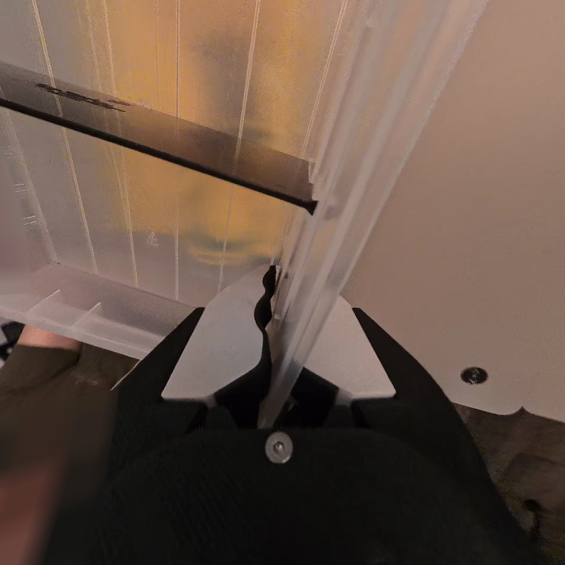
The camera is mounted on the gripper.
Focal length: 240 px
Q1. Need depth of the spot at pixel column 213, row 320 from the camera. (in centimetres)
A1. About 9.0 centimeters.

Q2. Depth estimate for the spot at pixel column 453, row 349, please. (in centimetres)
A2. Somewhere near 36.6 centimeters.

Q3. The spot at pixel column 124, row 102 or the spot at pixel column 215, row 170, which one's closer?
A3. The spot at pixel column 215, row 170 is closer to the camera.

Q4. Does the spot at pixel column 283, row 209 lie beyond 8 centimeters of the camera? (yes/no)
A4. Yes

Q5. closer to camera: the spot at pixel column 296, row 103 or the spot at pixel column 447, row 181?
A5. The spot at pixel column 296, row 103, it seems.

